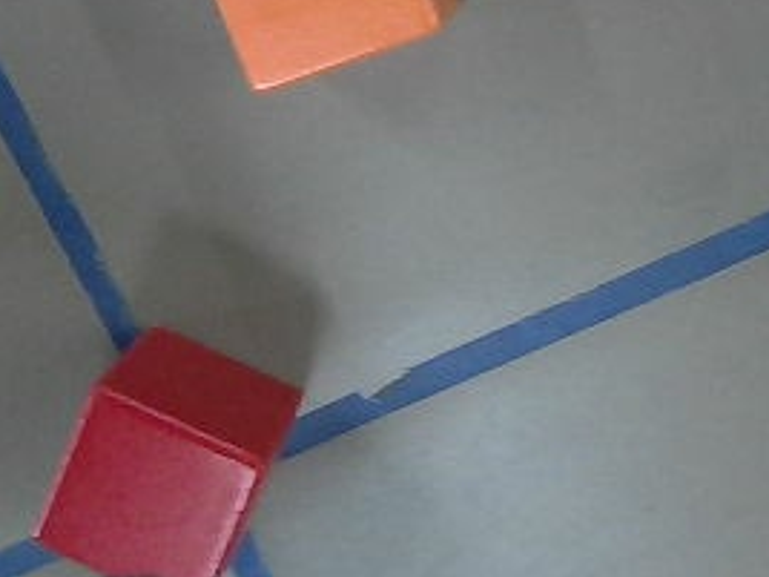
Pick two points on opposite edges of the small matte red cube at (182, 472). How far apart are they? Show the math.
True size ≈ 4.8 cm
Endpoints: (79, 427), (252, 504)
Size in pixels = sqrt((252 - 79)^2 + (504 - 427)^2) = 189 px
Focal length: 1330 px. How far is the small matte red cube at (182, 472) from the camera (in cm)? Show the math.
Depth = focal length * true size / size in pixels = 1330 * 4.8 / 189 = 33.8 cm
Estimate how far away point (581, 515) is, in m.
0.385
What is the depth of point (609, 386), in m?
0.377
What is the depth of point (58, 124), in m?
0.378
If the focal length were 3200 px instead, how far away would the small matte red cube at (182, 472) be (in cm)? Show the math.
Depth = focal length * true size / size in pixels = 3200 * 4.8 / 189 = 81.3 cm
